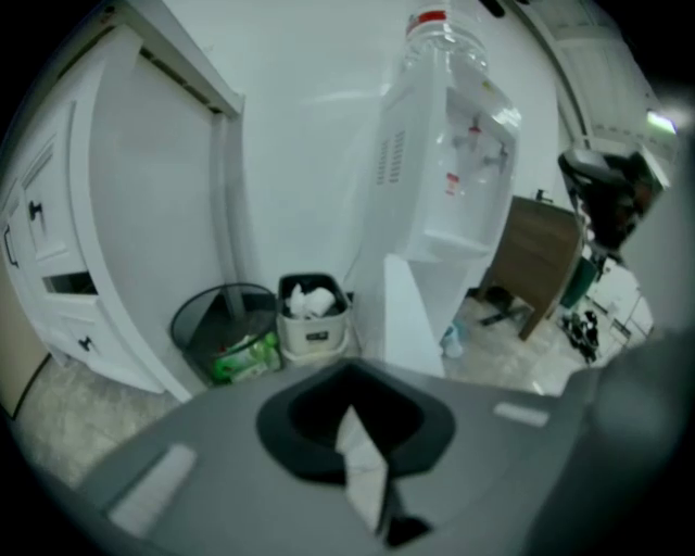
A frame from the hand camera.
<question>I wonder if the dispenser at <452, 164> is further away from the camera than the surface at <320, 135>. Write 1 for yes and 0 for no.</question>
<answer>0</answer>
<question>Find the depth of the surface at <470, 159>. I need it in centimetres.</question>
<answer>Roughly 25.8 cm</answer>
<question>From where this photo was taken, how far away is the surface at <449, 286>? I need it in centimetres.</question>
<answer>Roughly 46.6 cm</answer>
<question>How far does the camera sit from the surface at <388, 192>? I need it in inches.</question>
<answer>Roughly 14.1 in</answer>
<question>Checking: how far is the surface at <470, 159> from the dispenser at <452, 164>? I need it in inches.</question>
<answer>Roughly 2.5 in</answer>
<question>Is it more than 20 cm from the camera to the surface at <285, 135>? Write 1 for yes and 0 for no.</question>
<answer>1</answer>
